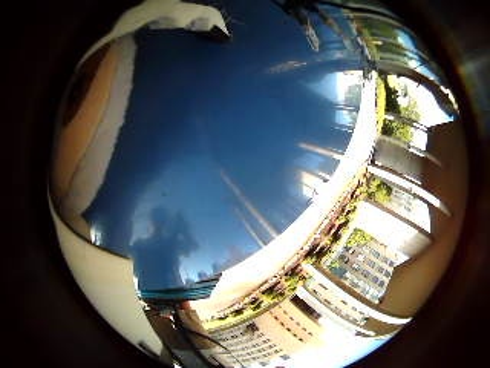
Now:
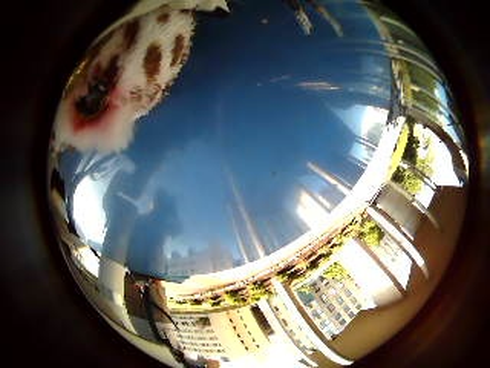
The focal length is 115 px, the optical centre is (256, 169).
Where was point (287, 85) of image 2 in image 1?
moved
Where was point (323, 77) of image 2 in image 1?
moved
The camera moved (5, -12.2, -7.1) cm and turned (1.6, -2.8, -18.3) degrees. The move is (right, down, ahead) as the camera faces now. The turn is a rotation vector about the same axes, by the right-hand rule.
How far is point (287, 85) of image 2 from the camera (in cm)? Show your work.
Same point in image 1: it moved, so can't triangulate
Estimated depth ≈ 8.4 cm
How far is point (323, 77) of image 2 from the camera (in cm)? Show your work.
Same point in image 1: it moved, so can't triangulate
Estimated depth ≈ 8.9 cm
